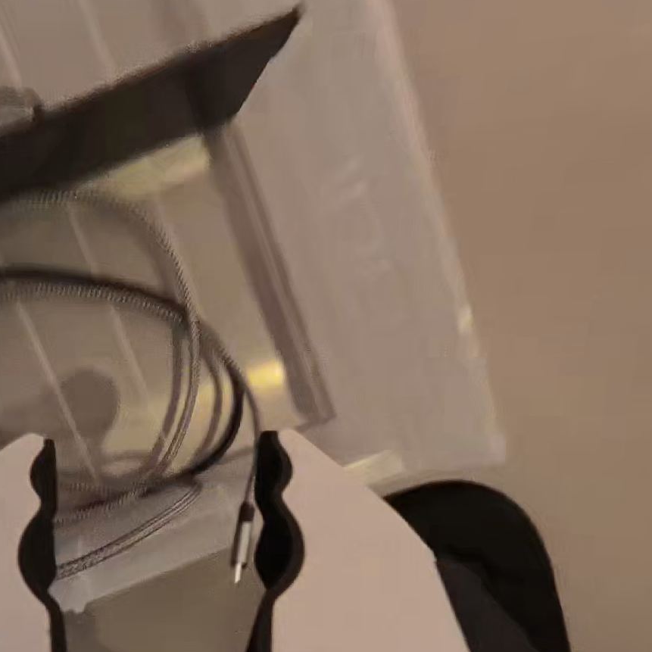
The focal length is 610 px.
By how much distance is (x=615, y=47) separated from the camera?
1.045 feet

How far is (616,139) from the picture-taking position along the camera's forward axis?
31.9 cm

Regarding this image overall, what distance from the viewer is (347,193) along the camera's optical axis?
21.2 cm

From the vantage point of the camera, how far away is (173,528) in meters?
0.212

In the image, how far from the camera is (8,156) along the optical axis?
186mm

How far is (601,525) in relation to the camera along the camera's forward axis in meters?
0.319

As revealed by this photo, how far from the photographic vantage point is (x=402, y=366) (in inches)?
8.48

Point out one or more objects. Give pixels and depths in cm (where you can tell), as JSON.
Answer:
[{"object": "white ribbed tray", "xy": [344, 12], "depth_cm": 18.7}, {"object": "silver braided cable", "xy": [147, 382]}]

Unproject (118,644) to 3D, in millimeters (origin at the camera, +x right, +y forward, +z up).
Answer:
(-93, 245, -147)

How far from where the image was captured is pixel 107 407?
0.247 meters

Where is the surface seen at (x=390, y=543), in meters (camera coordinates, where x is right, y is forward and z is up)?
(0.010, 0.096, -0.035)
